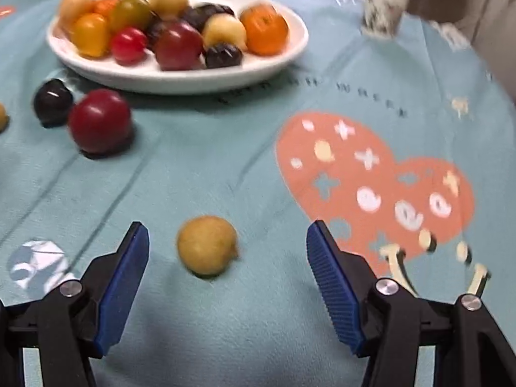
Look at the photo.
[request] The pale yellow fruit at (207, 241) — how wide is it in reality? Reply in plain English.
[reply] I'd put it at 1.1 inches.
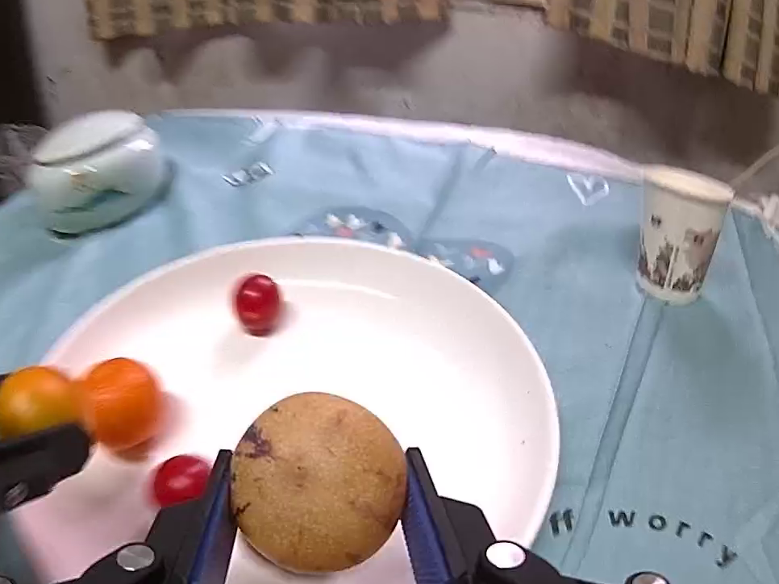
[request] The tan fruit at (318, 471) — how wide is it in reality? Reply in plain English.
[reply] I'd put it at 1.4 inches.
